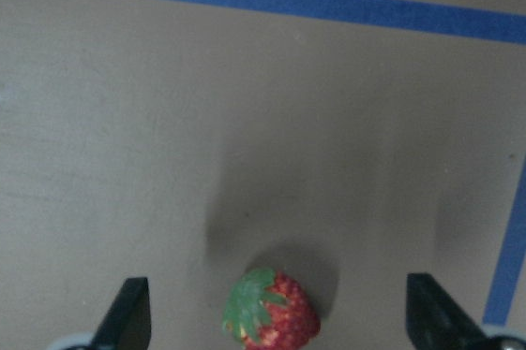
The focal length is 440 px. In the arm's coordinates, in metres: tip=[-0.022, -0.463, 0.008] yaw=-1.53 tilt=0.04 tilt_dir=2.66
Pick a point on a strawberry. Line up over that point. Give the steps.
Strawberry: at (271, 316)
Where the gripper would land: (275, 286)
Gap right in the picture ≈ -0.002 m
Gap up in the picture ≈ -0.004 m
Picture right, in the arm's axes = (cos(yaw), sin(yaw)) = (cos(-1.53), sin(-1.53)) = (0.041, -0.999)
Picture up, in the arm's axes = (-sin(yaw), cos(yaw)) = (0.999, 0.041)
Move = gap right · picture right + gap up · picture up = -0.002 · (0.041, -0.999) + (-0.004) · (0.999, 0.041) = (-0.004, 0.002) m
New position = tip + move = (-0.022, -0.463) + (-0.004, 0.002) = (-0.026, -0.461) m
Length of the move = √((-0.004)² + 0.002²) = 0.004 m
Already lined up (within 0.02 m)? 0.004 < 0.02, so yes
